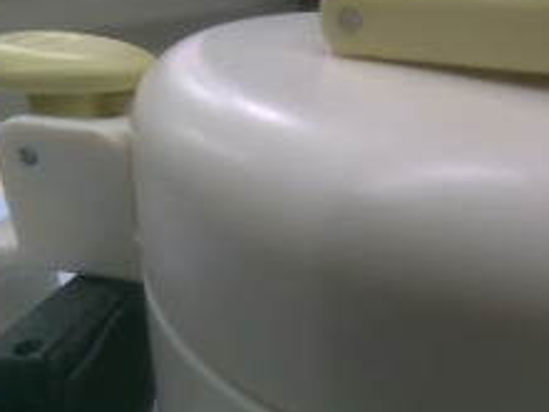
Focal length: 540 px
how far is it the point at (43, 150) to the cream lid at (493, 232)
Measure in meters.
0.056m

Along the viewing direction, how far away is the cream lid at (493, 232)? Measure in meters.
0.037m

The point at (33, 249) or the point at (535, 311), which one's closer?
The point at (535, 311)

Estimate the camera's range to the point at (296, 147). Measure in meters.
0.045m

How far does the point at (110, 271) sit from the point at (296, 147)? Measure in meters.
0.041m

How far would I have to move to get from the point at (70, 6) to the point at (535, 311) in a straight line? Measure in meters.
1.403m

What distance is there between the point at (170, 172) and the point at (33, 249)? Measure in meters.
0.036m

